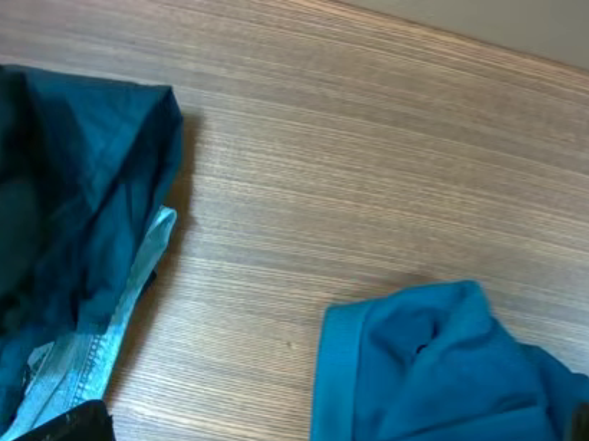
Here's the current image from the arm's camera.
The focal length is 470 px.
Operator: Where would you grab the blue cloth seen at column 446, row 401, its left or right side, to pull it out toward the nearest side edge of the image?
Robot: right
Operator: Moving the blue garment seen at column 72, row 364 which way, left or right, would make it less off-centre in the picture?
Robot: right
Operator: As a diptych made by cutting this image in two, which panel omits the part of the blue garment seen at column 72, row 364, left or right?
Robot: right
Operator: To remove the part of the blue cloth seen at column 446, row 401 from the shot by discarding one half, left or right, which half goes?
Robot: right
